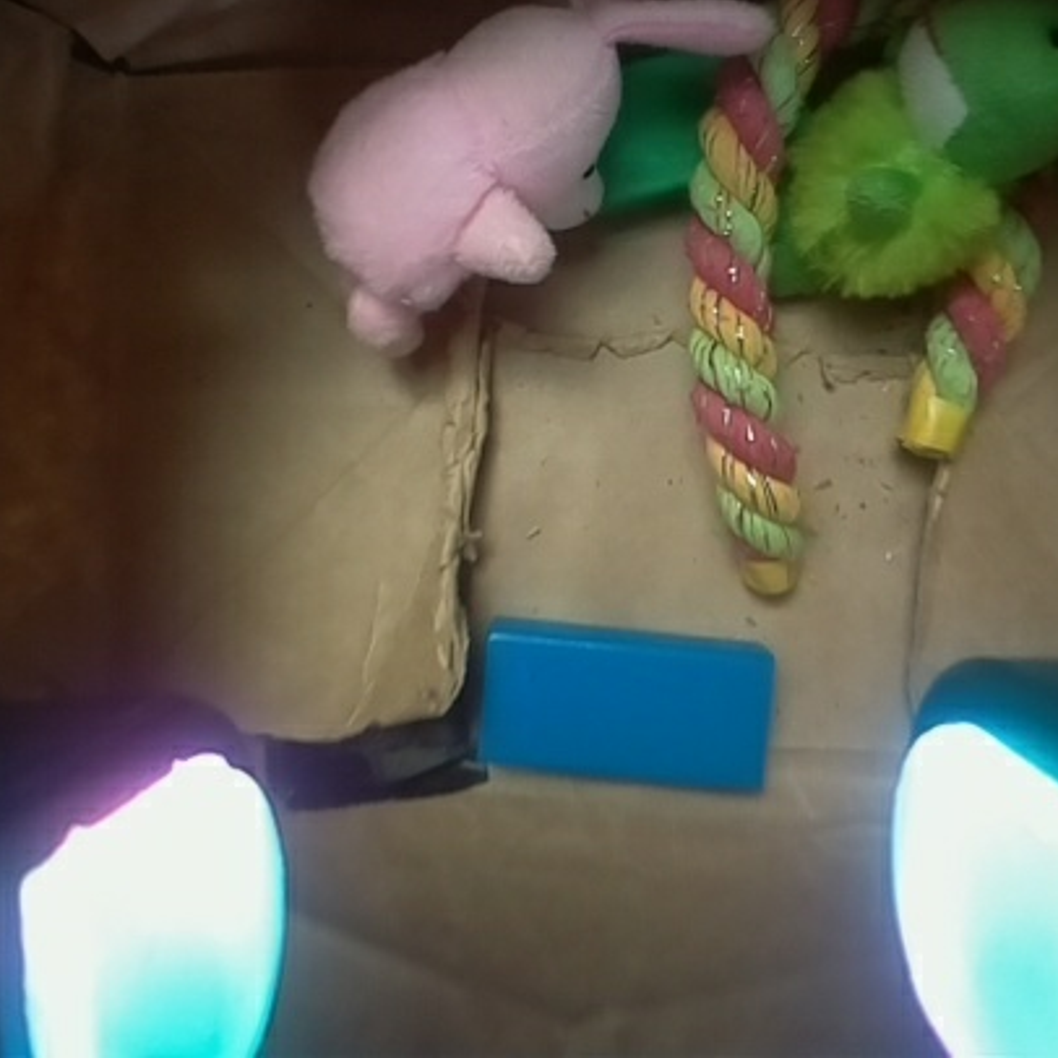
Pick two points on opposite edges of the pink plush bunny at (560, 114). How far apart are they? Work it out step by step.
True size ≈ 8.8 cm
Opposite edges: (334, 260), (737, 1)
Apparent size = √((737 - 334)² + (260 - 1)²) = 479 px
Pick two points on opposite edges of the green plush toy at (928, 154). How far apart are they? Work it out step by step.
True size ≈ 4.0 cm
Opposite edges: (853, 79), (1000, 226)
Apparent size = √((1000 - 853)² + (226 - 79)²) = 208 px
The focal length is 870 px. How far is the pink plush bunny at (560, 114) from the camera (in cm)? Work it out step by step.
Depth = focal length · true size / apparent size = 870 · 8.8 / 479 = 16.0 cm
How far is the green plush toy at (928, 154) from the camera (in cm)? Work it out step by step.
Depth = focal length · true size / apparent size = 870 · 4.0 / 208 = 16.7 cm
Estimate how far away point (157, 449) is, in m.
0.208
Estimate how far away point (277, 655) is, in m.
0.202
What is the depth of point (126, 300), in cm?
21.0
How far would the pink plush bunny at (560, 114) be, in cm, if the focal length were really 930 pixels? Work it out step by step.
Depth = focal length · true size / apparent size = 930 · 8.8 / 479 = 17.1 cm
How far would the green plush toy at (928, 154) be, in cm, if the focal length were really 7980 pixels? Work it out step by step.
Depth = focal length · true size / apparent size = 7980 · 4.0 / 208 = 153.5 cm
